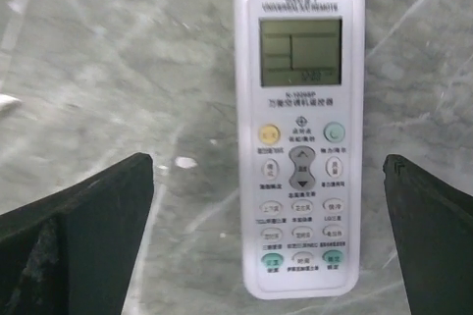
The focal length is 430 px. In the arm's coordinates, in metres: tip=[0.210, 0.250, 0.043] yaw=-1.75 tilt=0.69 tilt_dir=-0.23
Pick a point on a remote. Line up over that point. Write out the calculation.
Remote: at (301, 135)
Where the gripper would land: (266, 148)
Error right in the picture ~ 0.014 m
Error up in the picture ~ 0.005 m
Picture right, in the arm's axes = (cos(yaw), sin(yaw)) = (cos(-1.75), sin(-1.75)) = (-0.178, -0.984)
Picture up, in the arm's axes = (-sin(yaw), cos(yaw)) = (0.984, -0.178)
Move = error right * picture right + error up * picture up = 0.014 * (-0.178, -0.984) + 0.005 * (0.984, -0.178) = (0.002, -0.015) m
Target = tip + move = (0.210, 0.250) + (0.002, -0.015) = (0.212, 0.235) m
Distance to move = sqrt(0.002**2 + (-0.015)**2) = 0.015 m
Lined up to begin with (within 0.02 m)? 0.015 < 0.02, so yes
